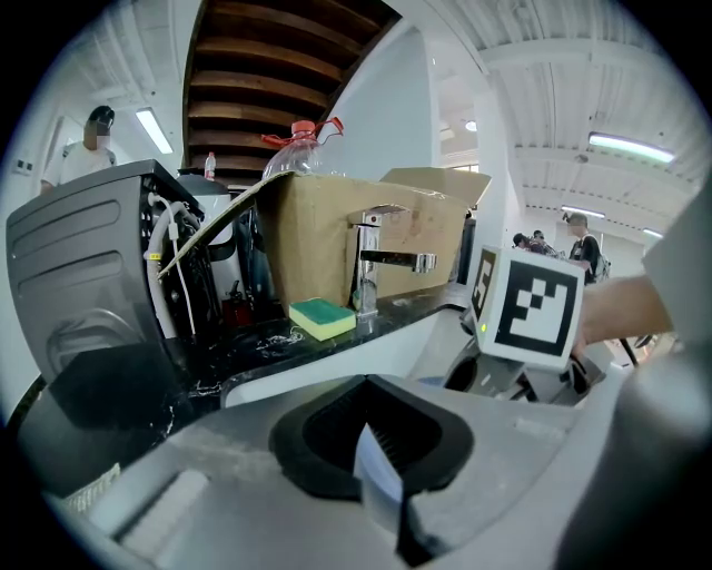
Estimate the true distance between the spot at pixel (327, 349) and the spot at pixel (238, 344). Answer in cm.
Around 11.3cm.

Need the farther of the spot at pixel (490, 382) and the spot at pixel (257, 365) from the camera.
The spot at pixel (257, 365), it's more distant.

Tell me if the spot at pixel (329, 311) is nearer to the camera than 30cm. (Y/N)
Y

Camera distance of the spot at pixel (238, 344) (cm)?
17.6cm.

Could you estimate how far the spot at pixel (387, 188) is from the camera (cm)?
I'd estimate 28.2cm.

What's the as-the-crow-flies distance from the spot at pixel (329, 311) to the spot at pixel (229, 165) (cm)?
Somewhere around 210.9cm.

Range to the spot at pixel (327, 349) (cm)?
The spot at pixel (327, 349) sits about 19.1cm away.

